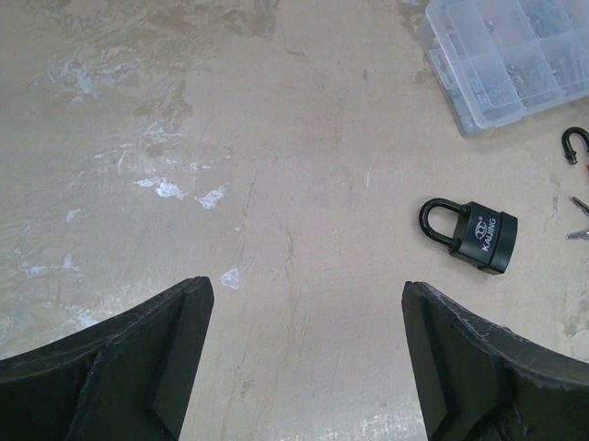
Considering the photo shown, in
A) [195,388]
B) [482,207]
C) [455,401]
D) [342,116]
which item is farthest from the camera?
[342,116]

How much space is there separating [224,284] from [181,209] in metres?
0.071

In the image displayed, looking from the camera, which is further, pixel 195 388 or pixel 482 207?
pixel 482 207

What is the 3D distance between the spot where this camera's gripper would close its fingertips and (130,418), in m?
0.074

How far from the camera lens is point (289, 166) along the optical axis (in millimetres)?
356

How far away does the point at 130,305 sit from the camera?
31.6cm

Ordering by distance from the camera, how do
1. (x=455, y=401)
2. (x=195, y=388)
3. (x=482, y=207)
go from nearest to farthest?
(x=455, y=401) < (x=195, y=388) < (x=482, y=207)

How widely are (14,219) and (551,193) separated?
48.7 centimetres

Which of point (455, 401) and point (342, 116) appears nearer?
point (455, 401)

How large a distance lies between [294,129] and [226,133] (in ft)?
0.200

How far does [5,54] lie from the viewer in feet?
1.125

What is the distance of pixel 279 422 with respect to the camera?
0.313 meters

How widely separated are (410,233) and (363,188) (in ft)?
0.200

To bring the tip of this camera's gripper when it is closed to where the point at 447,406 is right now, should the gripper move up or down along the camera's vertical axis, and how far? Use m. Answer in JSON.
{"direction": "down", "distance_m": 0.021}

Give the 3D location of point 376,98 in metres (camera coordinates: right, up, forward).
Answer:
(0.081, 0.119, 0.382)

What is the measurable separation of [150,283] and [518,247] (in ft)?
1.110

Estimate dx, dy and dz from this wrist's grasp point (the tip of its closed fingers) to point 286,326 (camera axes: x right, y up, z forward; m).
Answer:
(-0.011, -0.062, 0.180)

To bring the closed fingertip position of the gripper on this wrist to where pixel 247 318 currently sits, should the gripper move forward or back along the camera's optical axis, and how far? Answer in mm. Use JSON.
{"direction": "forward", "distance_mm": 177}

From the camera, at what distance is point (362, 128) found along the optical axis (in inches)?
14.71

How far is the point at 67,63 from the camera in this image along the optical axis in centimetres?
34.8

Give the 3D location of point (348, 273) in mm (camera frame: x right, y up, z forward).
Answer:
(48, -46, 344)

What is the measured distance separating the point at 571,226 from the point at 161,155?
40.5cm

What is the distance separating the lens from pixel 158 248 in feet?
1.074

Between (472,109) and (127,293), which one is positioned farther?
(472,109)

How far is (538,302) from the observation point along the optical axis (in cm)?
36.2

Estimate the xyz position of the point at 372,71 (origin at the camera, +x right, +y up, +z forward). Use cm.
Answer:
(7.8, 14.9, 38.8)

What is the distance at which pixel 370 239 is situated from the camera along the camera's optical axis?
13.87 inches
